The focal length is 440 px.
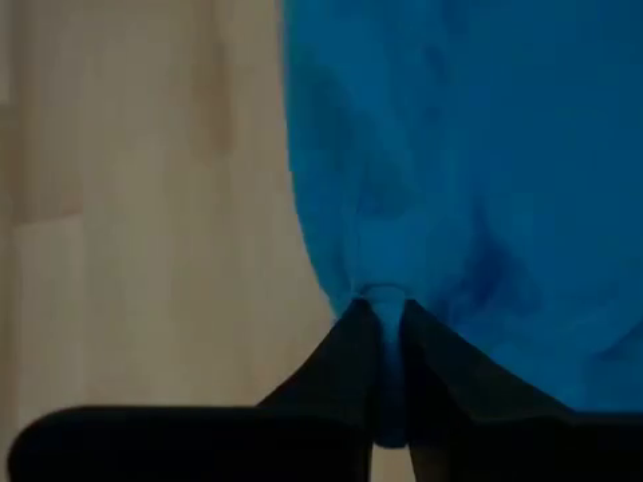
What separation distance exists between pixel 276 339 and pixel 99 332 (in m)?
0.099

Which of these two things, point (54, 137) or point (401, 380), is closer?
point (401, 380)

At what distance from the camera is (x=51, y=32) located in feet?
0.923

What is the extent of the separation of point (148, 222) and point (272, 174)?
7.5cm

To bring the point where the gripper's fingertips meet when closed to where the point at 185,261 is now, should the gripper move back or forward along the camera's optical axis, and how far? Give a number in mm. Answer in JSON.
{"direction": "forward", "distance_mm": 132}

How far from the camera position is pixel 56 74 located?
0.275m

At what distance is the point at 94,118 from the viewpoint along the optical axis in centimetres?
26.5

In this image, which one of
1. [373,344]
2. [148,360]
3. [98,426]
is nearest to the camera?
[98,426]

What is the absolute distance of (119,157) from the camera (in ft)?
0.846

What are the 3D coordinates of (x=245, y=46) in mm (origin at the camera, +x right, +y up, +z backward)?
(-44, 113, -256)

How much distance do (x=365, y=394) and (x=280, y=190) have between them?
184 millimetres

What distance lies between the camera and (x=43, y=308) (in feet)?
0.821

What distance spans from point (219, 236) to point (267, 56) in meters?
0.107

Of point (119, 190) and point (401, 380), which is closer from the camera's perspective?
point (401, 380)

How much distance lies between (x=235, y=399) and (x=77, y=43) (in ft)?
0.775

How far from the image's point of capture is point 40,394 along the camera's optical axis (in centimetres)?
24.2

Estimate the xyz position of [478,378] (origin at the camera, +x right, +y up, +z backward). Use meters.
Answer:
(0.024, -0.021, -0.066)

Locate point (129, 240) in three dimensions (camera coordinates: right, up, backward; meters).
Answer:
(-0.107, 0.000, -0.248)

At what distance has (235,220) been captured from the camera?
23.9 centimetres

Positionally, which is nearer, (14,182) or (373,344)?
(373,344)

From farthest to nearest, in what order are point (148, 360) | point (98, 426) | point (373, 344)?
1. point (148, 360)
2. point (373, 344)
3. point (98, 426)

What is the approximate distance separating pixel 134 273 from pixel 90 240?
0.035 metres

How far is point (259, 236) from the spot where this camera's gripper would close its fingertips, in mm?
138

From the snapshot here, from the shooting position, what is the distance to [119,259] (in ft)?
0.811

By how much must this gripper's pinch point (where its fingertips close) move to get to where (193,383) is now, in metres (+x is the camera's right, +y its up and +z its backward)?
(-0.082, -0.055, -0.120)

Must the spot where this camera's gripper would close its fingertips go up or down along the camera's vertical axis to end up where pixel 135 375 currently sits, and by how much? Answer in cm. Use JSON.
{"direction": "down", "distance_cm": 5.2}

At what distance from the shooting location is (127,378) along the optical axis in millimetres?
235
